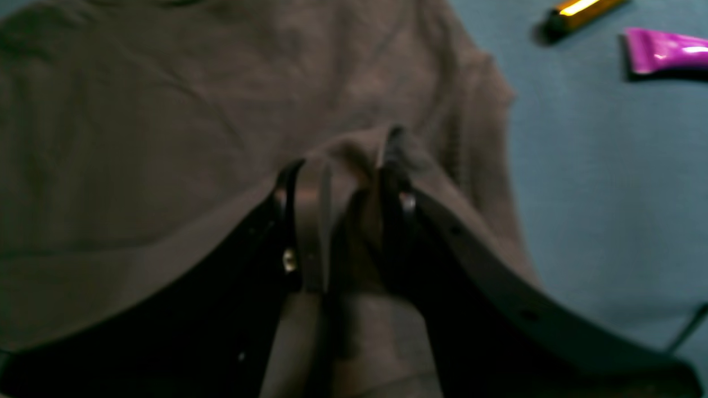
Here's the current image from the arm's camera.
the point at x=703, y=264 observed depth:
0.136 meters.
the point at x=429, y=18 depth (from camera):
0.164 meters.
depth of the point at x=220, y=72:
0.183 meters.
